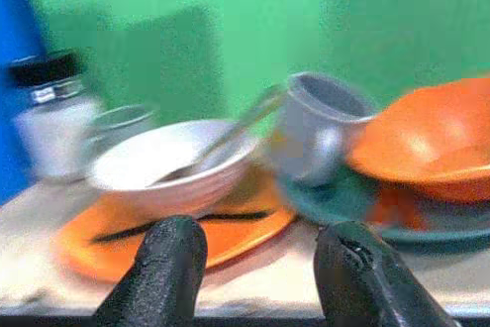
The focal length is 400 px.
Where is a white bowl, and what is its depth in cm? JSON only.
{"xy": [167, 148], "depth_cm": 44.3}
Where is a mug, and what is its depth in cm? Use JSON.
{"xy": [326, 113], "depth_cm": 33.3}
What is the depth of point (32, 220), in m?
0.465
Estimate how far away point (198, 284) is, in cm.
9.2
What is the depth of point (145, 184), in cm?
42.5
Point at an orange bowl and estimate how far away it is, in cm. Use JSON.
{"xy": [459, 141], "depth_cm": 39.5}
